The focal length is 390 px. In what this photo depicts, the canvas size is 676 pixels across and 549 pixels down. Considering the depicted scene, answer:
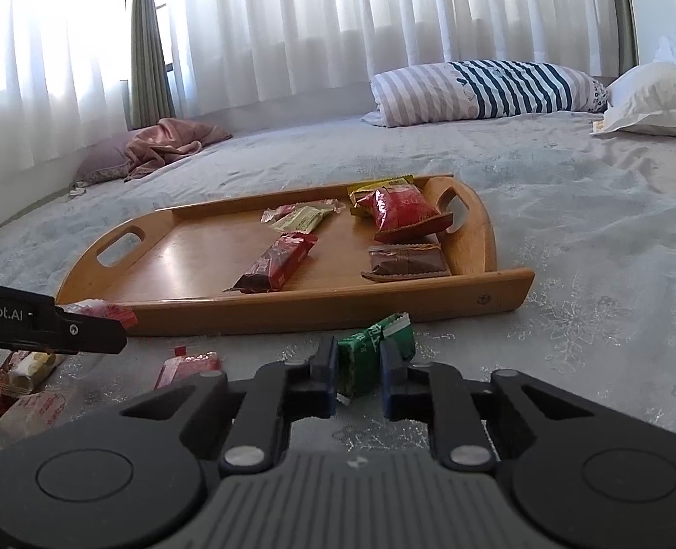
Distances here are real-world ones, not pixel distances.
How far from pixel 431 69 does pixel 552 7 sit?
79.1cm

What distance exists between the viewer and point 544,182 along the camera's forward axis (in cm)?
38.8

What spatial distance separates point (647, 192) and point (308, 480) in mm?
495

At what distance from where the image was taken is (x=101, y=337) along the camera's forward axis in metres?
0.16

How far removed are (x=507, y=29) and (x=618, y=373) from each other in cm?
178.4

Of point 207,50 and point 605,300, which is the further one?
point 207,50

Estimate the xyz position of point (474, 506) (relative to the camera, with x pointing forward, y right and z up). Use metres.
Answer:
(0.045, 0.019, -0.033)

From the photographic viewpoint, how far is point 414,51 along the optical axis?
1.47 meters

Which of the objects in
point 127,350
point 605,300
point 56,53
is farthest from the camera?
point 56,53

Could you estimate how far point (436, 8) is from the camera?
4.472ft

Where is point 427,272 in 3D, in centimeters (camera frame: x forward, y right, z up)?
(22.4, 5.3, 0.1)

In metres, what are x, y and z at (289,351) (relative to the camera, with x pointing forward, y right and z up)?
(0.215, -0.027, -0.043)

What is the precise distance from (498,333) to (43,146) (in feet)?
4.82

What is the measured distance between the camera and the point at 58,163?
3.782ft

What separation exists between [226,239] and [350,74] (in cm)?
148.0

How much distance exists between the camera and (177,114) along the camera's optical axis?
1.69 m

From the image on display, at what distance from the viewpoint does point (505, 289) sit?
0.21 metres

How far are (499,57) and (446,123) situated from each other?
0.71 metres

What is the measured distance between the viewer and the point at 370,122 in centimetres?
128.3

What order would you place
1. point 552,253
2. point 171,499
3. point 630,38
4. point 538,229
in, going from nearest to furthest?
point 171,499 → point 552,253 → point 538,229 → point 630,38

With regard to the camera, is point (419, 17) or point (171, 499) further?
point (419, 17)

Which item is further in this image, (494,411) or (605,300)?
(605,300)

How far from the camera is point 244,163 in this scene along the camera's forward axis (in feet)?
2.90
